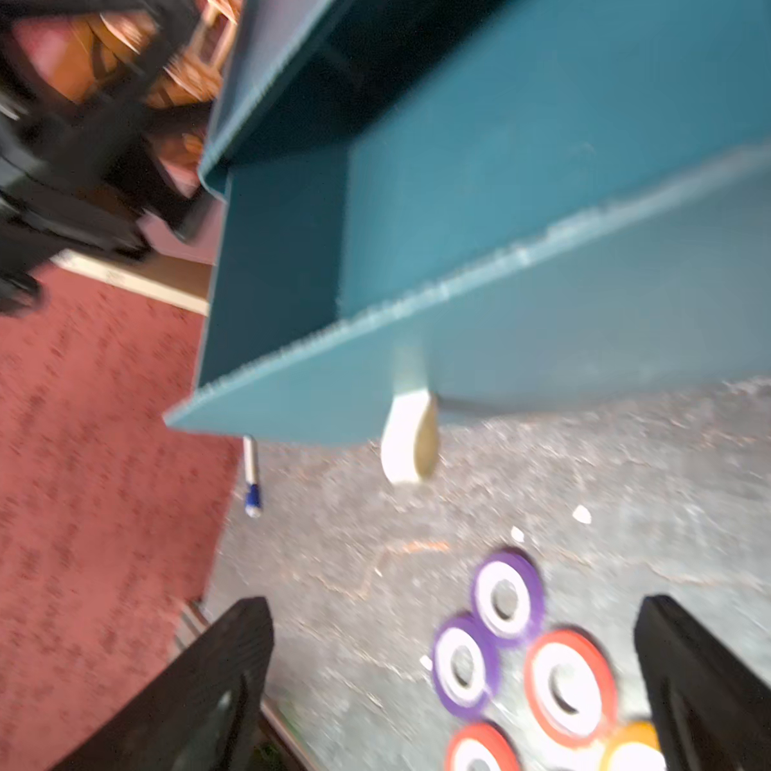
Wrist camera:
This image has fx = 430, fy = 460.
the 3d offset from hand to the purple roll at <464, 694> in hand frame
Answer: right by 1.1 cm, down by 21.6 cm and forward by 10.6 cm
